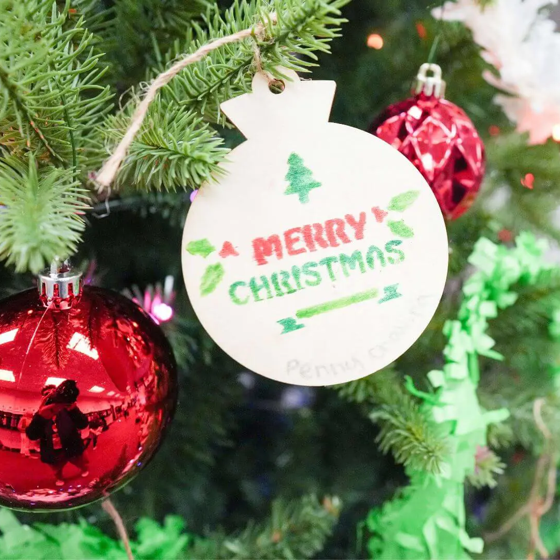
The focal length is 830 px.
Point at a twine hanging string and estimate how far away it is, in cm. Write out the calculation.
Location: (152, 92)
Edge pixels: (94, 178), (275, 14)
Apparent size = sqrt((275 - 94)^2 + (178 - 14)^2) = 244 px
Actual size ≈ 7.8 cm
Depth = focal length * actual size / apparent size = 830 * 7.8 / 244 = 26.5 cm
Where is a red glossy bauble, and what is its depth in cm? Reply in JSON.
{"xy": [55, 400], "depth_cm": 27.1}
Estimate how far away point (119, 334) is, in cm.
28.4
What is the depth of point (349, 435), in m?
0.468
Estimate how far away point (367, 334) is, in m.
0.302
